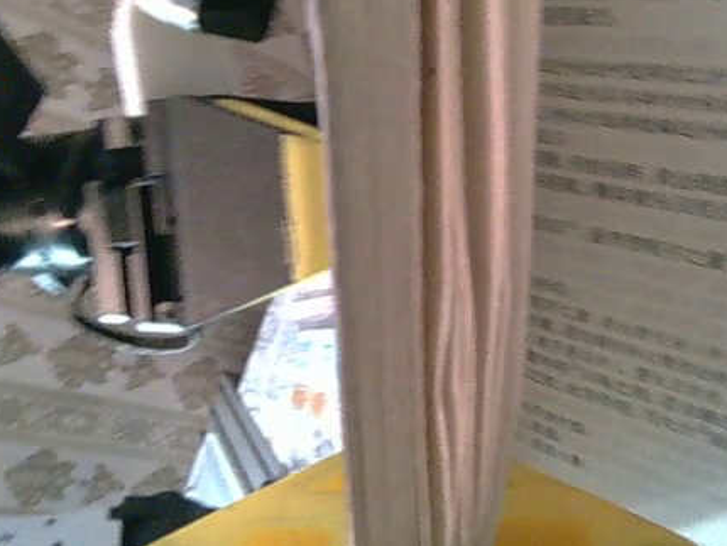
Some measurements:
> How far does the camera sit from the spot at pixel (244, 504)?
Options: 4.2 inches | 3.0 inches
3.0 inches
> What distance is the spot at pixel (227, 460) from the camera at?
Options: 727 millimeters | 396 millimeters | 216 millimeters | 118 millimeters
727 millimeters
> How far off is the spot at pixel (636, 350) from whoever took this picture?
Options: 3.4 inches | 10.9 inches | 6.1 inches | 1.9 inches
3.4 inches
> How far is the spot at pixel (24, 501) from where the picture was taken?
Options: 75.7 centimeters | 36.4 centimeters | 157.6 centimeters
75.7 centimeters
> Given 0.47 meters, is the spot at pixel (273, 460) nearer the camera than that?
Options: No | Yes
No
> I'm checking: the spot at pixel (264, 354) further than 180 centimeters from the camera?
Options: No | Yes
No
